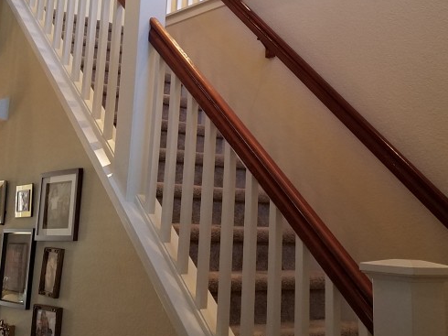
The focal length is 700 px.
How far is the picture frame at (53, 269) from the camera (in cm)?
317.5
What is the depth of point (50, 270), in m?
3.162
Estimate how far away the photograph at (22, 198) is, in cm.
355.2
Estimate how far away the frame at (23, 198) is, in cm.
355.2
